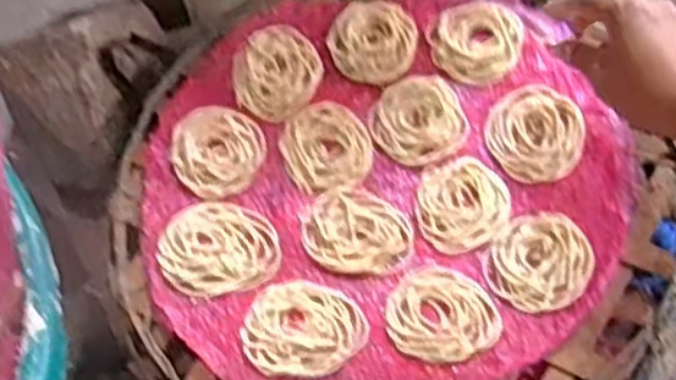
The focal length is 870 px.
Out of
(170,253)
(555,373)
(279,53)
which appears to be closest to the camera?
(555,373)

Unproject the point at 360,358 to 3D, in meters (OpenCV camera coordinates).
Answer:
(0.014, 0.111, 0.566)

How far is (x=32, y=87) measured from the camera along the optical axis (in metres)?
0.704

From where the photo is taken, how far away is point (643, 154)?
2.054ft

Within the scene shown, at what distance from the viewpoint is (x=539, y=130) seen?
2.087 ft

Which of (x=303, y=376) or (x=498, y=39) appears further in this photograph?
(x=498, y=39)

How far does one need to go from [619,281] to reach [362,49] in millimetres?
268

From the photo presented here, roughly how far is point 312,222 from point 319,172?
42 millimetres

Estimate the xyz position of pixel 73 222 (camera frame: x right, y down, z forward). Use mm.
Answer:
(-231, 30, 785)

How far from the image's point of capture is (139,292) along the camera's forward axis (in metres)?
0.607

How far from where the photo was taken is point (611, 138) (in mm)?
621

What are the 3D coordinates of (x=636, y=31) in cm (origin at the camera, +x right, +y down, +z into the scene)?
(18.3, -9.8, 53.1)

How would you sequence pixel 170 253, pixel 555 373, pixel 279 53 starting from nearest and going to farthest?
pixel 555 373 → pixel 170 253 → pixel 279 53

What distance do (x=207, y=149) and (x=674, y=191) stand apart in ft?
1.114

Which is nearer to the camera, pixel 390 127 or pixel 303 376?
pixel 303 376

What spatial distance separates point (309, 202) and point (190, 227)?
0.284 feet

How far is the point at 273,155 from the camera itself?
656 mm

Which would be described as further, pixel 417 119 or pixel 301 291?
pixel 417 119

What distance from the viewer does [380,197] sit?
24.82 inches

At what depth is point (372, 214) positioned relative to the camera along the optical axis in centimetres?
62.2

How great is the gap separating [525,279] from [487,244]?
3.7 centimetres

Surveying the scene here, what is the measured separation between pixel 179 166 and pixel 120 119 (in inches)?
3.66

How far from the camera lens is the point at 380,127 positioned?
25.99 inches
